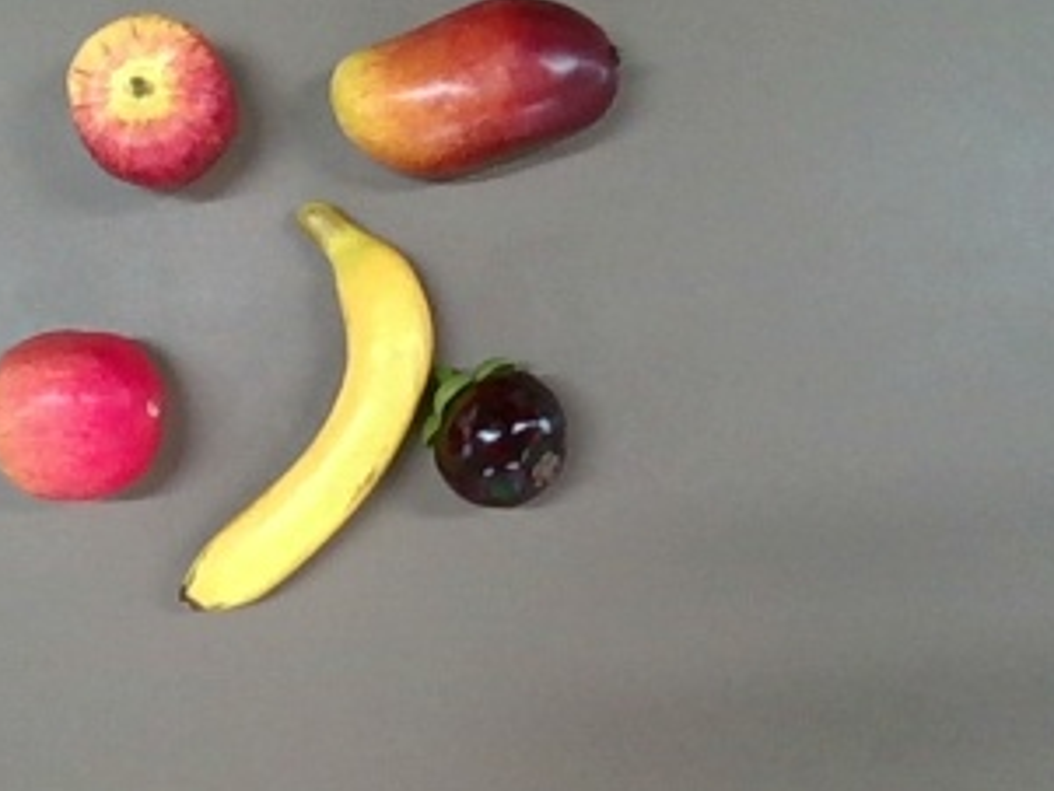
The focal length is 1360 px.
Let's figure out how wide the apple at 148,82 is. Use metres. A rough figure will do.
0.07
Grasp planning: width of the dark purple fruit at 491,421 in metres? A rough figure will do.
0.06
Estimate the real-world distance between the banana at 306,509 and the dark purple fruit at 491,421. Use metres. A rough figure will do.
0.09
